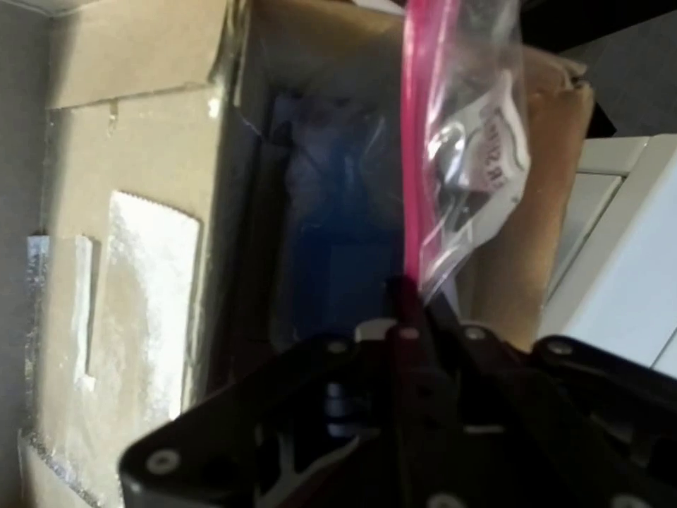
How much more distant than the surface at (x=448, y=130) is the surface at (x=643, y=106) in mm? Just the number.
1140
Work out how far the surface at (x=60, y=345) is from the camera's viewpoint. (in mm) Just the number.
197
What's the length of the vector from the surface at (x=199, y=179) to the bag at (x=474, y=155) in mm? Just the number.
78
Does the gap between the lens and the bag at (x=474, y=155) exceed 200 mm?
no
